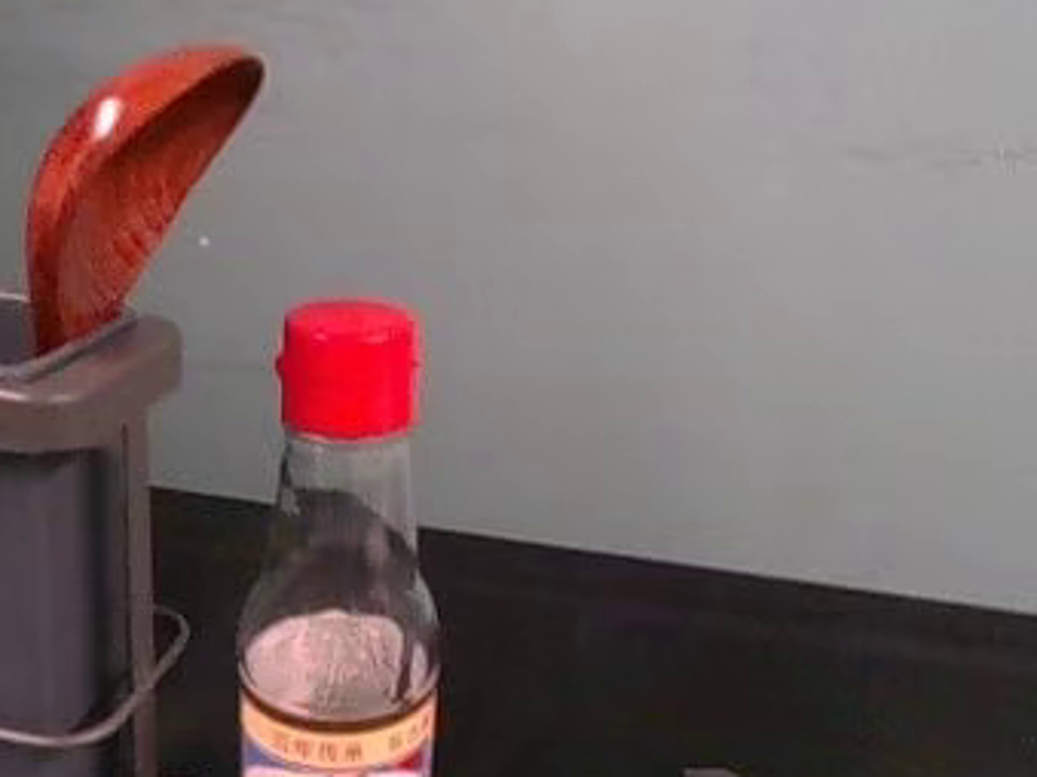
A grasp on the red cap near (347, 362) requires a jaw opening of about 2.7 cm.
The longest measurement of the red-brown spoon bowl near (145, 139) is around 6.1 cm.
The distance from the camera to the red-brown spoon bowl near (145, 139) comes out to 22.5 cm.
